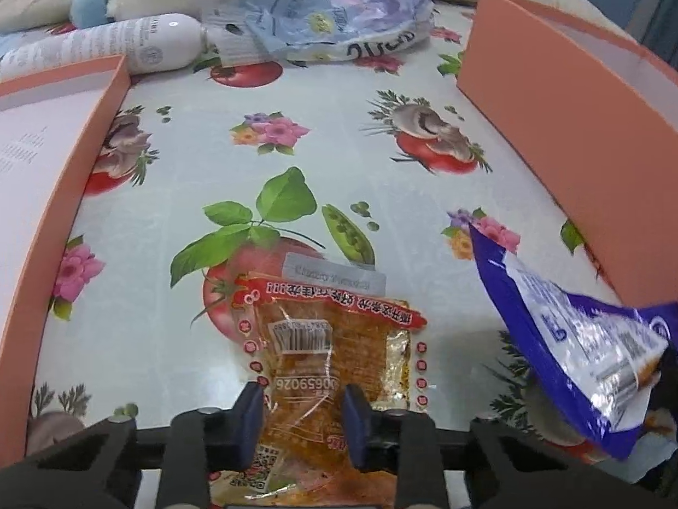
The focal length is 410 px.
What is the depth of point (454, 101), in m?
0.353
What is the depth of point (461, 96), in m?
0.362
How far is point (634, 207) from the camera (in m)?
0.201
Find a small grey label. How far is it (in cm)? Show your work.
Location: (318, 272)
Edges: (283, 264), (385, 285)
Span in pixels = √((385 - 283)² + (285 - 264)²) = 104 px
Real span ≈ 4.7 cm
Depth = focal length × real span / span in pixels = 410 × 4.7 / 104 = 18.5 cm
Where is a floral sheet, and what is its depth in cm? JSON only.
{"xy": [221, 170], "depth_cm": 26.4}
